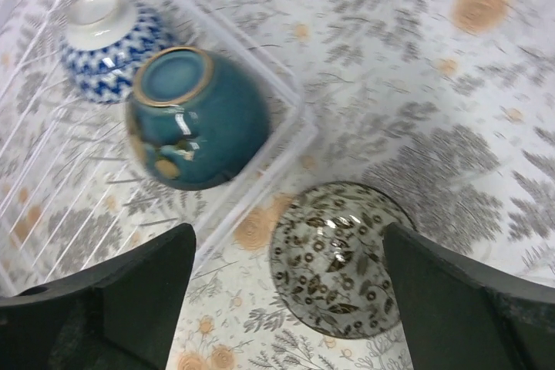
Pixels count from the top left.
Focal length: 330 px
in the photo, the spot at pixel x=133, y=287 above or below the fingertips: Below.
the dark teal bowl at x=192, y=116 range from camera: 23.3 cm.
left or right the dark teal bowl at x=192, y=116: Left.
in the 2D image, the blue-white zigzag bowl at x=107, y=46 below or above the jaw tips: Above.
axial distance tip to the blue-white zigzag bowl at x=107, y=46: 19.0 cm.
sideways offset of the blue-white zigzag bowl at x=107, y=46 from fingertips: 15.5 cm to the left.
